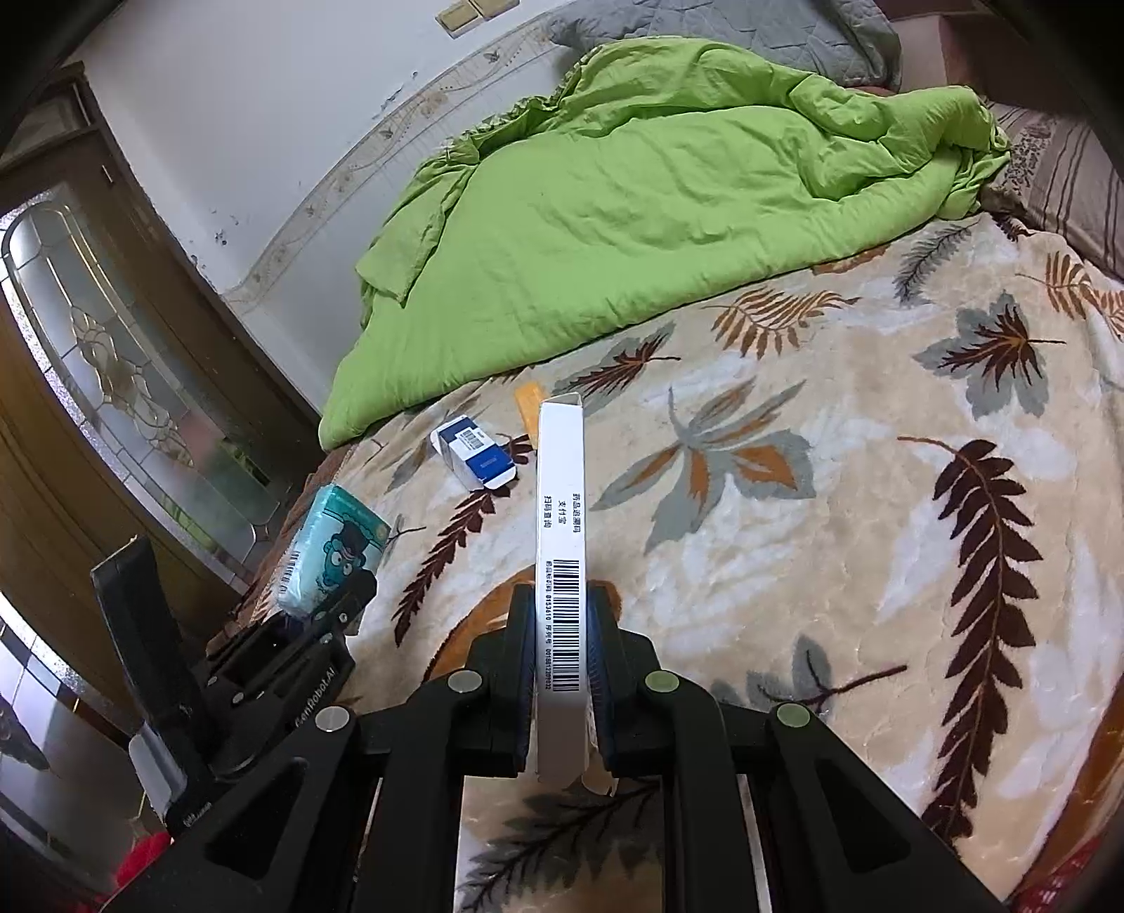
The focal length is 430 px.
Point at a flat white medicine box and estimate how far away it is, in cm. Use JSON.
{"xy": [559, 562], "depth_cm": 11.6}
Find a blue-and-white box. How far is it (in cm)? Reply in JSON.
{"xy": [473, 460], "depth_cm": 37.4}
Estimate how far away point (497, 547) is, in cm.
32.5
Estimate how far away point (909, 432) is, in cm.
18.6
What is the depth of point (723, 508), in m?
0.24
